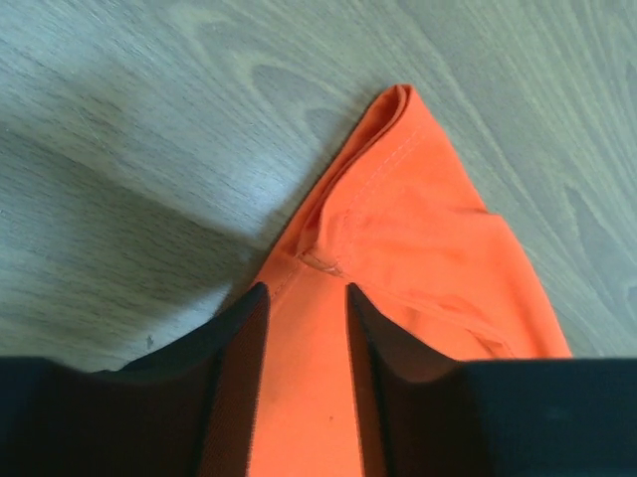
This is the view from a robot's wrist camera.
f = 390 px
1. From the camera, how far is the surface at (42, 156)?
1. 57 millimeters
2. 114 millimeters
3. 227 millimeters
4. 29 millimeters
2
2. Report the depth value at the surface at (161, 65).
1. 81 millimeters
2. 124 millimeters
2
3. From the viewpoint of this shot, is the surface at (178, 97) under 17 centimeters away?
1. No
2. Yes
2
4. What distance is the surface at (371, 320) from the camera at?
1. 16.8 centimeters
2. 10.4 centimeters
2
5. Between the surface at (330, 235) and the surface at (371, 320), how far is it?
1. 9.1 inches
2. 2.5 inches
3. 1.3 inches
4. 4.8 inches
2
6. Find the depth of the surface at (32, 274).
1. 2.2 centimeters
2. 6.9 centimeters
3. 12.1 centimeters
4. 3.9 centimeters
3
